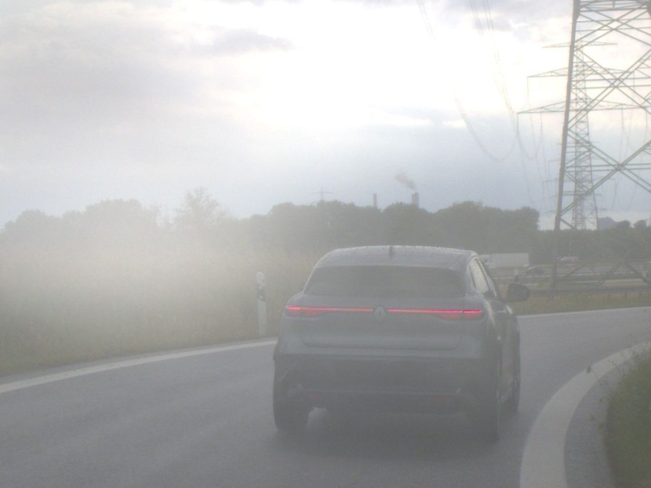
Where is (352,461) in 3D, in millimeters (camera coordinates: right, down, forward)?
(198, 1558, 14371)

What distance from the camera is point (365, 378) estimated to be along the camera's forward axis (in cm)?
1452

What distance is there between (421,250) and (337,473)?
1717mm

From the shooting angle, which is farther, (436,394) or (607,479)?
(436,394)

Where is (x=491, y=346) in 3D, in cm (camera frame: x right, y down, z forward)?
(120, 73, 1437)

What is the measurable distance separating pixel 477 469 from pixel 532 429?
1.61 feet

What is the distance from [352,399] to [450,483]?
935 millimetres

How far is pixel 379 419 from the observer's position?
14417 mm

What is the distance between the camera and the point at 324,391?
47.4 ft

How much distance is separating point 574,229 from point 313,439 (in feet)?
7.91

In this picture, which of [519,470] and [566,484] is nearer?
[566,484]

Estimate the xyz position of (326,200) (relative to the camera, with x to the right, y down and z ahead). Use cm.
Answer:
(1, -32, 1450)

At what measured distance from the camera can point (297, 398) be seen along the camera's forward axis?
570 inches

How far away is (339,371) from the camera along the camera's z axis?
14454mm

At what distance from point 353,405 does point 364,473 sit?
1.63ft

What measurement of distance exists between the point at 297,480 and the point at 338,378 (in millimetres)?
791

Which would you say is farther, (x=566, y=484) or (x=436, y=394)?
(x=436, y=394)

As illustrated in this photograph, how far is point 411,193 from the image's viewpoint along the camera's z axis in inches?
567

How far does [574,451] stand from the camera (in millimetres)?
14566

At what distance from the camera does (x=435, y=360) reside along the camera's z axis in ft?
47.1

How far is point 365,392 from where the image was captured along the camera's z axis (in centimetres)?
1441
